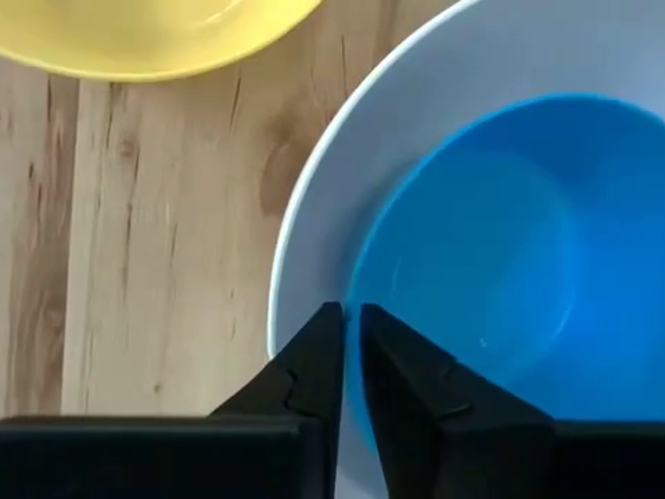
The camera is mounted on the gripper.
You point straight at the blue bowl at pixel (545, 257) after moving 6.7 cm to the right and 0.4 cm up.
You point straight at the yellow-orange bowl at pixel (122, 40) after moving 6.4 cm to the left and 6.9 cm up.
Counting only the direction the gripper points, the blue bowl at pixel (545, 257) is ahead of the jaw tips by 4.3 cm.
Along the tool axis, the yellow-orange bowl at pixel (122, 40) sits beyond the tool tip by 4.1 cm.
